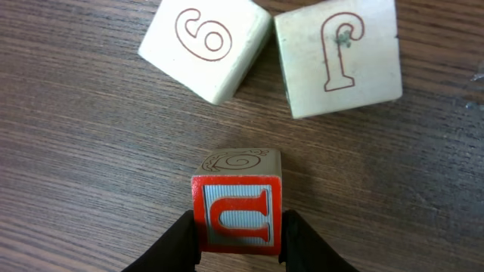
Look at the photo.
[INFO] the red-framed block at (236, 203) z distance from camera: 0.08 meters.
[INFO] the numbered block at (206, 45) position wrt fingertips: Left 0.01 meters, up 0.06 meters and forward 0.00 meters.
